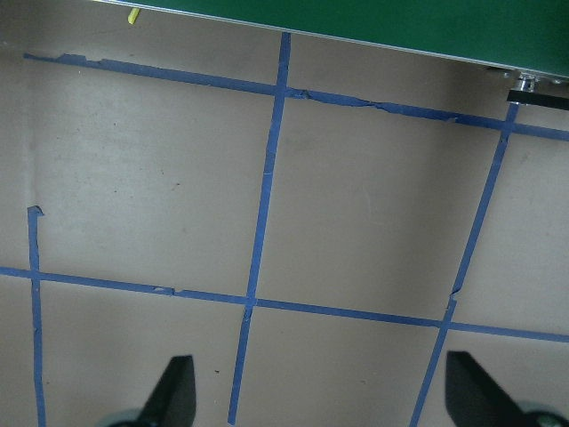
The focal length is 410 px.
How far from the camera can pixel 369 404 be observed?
0.537 m

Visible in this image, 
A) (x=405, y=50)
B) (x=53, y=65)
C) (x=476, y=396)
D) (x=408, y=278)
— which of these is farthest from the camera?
(x=408, y=278)

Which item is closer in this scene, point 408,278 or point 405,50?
point 405,50

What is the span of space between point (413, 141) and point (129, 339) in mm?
403

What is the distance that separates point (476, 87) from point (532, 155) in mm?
98

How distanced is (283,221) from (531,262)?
0.294 m

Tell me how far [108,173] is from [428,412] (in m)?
0.496

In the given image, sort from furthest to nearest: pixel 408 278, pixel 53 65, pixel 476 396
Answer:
pixel 408 278, pixel 53 65, pixel 476 396

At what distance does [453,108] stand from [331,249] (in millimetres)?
198

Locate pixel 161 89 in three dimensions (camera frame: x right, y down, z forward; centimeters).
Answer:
(-12.6, -12.3, 41.0)

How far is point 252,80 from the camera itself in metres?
0.409

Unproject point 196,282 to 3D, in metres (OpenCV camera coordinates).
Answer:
(-0.106, 0.081, 0.477)

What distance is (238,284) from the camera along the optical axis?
47.9 cm

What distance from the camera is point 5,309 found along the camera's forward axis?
48.3 cm

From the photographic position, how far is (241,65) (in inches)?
15.94

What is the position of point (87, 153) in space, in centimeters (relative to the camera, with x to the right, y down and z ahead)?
(-20.9, -6.2, 42.9)

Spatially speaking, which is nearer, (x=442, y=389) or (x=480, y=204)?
(x=480, y=204)

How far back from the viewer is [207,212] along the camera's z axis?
0.451 metres

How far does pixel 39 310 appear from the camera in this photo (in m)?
0.485

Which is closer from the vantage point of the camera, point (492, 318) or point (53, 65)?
point (53, 65)

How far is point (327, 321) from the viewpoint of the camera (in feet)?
1.630

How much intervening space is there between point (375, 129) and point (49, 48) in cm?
33.2

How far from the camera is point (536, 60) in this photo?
0.338 m
